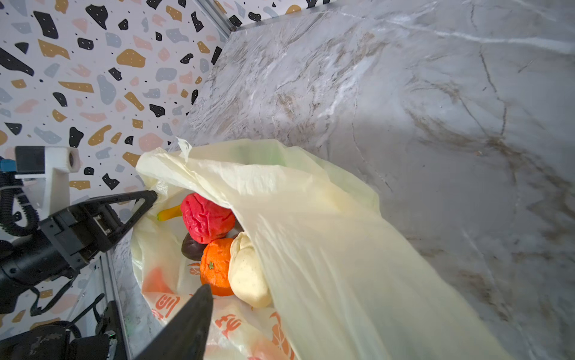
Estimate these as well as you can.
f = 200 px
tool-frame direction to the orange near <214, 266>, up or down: down
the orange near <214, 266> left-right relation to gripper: left
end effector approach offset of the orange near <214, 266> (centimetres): 11.2
